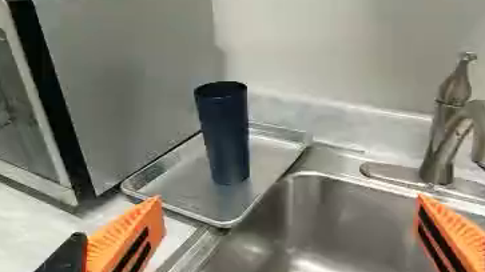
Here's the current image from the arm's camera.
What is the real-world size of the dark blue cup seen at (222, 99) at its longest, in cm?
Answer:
Roughly 18.2 centimetres.
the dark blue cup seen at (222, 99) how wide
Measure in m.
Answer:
Something like 0.072 metres.
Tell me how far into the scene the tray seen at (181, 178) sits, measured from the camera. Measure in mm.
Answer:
Its depth is about 579 millimetres.
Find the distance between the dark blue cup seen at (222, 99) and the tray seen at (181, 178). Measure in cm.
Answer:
It comes to 18.4 centimetres.
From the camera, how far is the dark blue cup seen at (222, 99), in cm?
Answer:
Around 49.0 centimetres.
